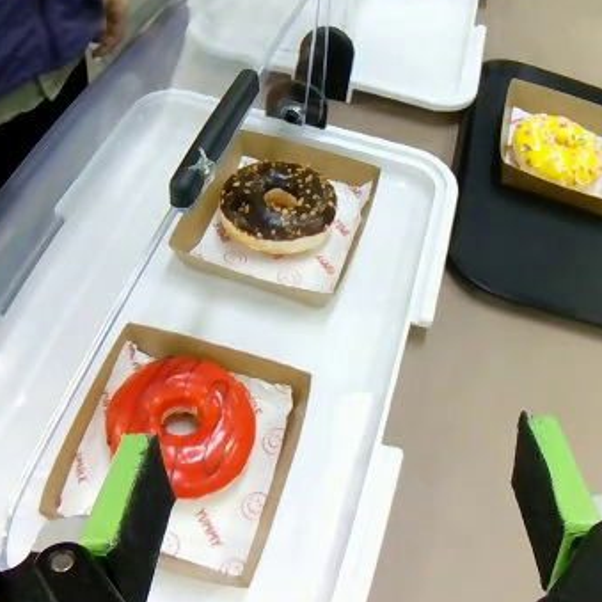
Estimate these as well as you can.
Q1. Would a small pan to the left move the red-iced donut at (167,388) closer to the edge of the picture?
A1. no

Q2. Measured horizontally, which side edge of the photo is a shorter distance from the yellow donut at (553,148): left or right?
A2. right

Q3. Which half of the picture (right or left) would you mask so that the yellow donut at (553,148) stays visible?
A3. left

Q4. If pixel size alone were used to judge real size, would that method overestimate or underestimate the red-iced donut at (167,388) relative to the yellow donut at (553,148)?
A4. overestimate

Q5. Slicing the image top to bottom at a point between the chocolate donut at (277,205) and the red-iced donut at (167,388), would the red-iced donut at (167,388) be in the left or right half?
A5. left

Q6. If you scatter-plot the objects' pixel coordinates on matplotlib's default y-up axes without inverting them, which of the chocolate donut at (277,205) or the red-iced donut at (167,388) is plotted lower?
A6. the chocolate donut

